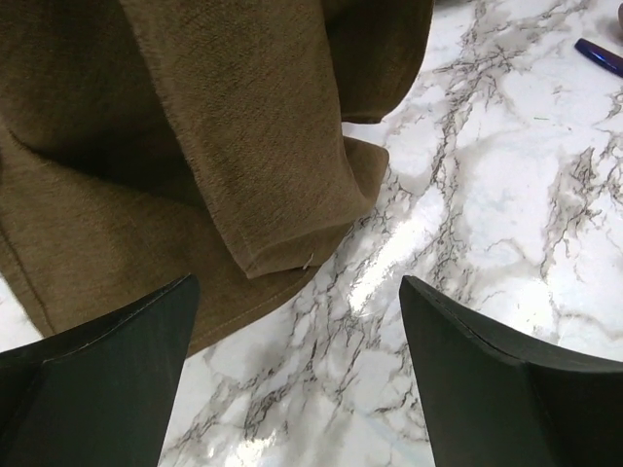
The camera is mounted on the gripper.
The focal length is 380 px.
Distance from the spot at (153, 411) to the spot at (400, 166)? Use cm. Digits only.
26.8

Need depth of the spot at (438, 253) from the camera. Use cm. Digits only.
29.1

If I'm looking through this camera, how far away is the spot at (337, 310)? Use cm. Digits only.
27.4

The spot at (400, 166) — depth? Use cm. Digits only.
32.3

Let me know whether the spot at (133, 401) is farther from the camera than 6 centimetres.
Yep

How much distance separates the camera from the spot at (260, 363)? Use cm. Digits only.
26.1

